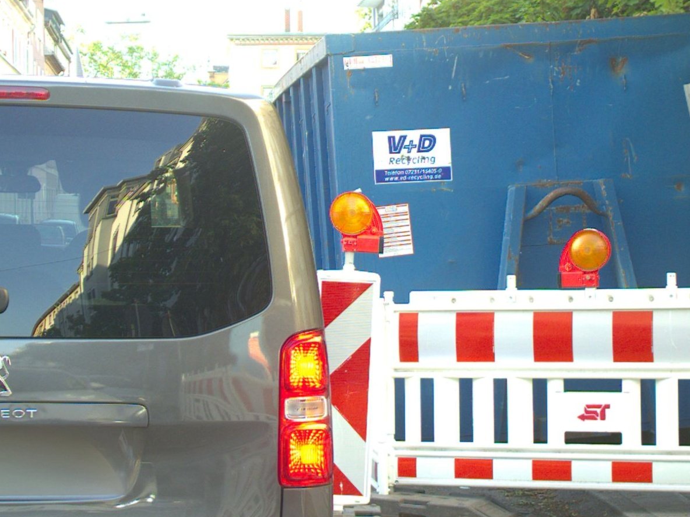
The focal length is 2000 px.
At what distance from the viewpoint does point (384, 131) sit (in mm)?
11295

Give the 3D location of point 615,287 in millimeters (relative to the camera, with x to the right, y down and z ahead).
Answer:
(1545, 165, 11469)

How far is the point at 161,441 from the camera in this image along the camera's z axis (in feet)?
16.3

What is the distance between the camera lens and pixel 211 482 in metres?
5.07

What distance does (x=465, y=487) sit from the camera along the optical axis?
10118 millimetres

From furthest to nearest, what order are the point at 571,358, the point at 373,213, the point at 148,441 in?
1. the point at 373,213
2. the point at 571,358
3. the point at 148,441

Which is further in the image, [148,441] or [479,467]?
[479,467]

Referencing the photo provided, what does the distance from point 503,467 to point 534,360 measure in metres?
0.56

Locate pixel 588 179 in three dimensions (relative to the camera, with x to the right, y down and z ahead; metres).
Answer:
(1.39, -0.45, 11.44)

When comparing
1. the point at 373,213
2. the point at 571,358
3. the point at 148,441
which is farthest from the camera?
the point at 373,213

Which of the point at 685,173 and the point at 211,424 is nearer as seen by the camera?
the point at 211,424

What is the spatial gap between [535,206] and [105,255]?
641cm

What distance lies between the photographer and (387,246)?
11.2 meters

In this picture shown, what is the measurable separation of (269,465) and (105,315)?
1.86 ft

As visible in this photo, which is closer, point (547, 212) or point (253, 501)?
point (253, 501)

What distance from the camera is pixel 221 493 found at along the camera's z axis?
5034mm

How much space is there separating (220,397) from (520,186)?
656cm

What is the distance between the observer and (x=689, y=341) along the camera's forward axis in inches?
381

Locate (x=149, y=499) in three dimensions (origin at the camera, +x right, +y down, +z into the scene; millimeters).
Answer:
(-495, 609, 5059)

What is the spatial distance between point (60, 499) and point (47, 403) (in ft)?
0.79

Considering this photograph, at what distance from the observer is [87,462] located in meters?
5.00

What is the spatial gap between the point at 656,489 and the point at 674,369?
1.92 feet

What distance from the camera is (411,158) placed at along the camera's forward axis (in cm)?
1132
